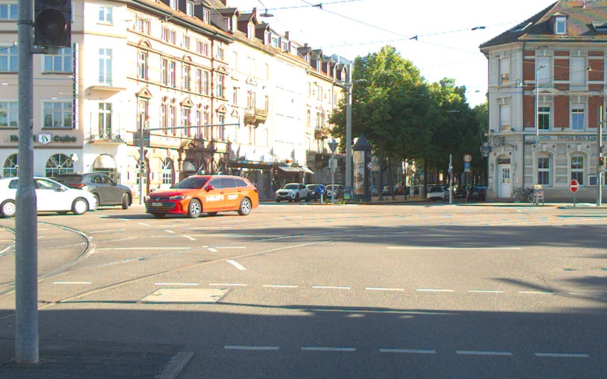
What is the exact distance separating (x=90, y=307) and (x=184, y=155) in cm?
6009

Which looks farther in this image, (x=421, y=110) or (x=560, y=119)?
(x=421, y=110)

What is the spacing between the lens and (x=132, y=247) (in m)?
16.4

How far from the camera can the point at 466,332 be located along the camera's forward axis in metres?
7.77

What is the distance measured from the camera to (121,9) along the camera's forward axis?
59.4m

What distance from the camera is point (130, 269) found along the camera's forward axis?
12.6 metres

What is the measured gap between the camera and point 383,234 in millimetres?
20096

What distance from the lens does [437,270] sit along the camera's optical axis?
12.8m

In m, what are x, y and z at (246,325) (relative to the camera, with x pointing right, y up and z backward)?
(-0.57, -1.30, -8.06)

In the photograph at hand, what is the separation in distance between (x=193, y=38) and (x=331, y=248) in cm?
5653

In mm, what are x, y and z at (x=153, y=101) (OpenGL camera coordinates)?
(-11813, 6583, -63584)

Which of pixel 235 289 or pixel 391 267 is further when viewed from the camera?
pixel 391 267

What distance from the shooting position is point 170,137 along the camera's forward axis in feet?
218

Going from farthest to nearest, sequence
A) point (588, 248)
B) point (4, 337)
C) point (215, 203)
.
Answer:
point (215, 203) → point (588, 248) → point (4, 337)

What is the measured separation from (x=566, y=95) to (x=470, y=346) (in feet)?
174

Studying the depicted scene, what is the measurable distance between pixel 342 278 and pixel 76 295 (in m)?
3.76

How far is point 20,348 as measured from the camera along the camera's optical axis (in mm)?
6336

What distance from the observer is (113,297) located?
9.63 metres

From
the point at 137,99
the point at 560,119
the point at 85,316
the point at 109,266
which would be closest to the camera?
the point at 85,316

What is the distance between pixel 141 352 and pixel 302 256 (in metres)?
8.04

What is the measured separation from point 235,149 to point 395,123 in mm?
17336

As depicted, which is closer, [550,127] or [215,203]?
[215,203]

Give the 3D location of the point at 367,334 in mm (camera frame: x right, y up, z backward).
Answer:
(616, -1326, -7646)
